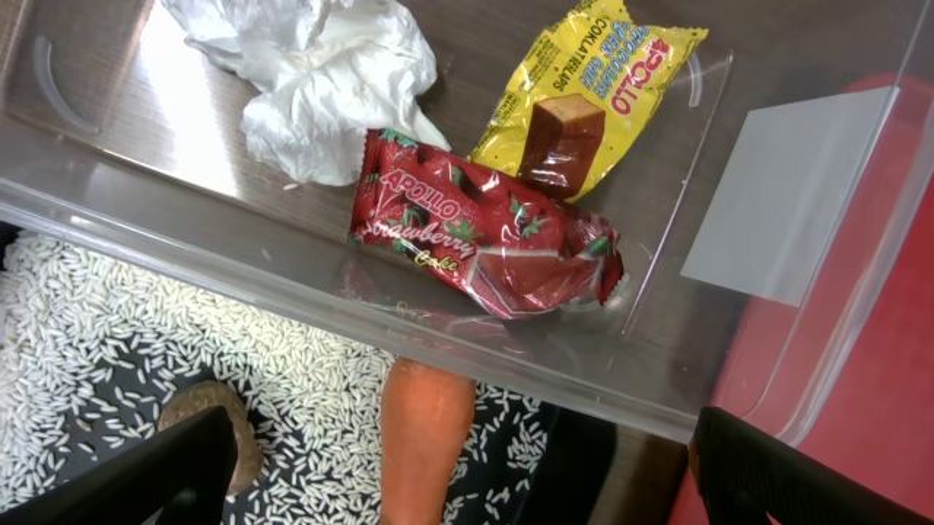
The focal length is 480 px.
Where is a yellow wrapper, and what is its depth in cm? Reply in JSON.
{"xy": [601, 64], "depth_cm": 18.6}
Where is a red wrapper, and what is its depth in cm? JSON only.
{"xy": [511, 245], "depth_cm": 18.7}
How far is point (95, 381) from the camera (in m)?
0.197
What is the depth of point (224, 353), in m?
0.204
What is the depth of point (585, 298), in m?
0.190
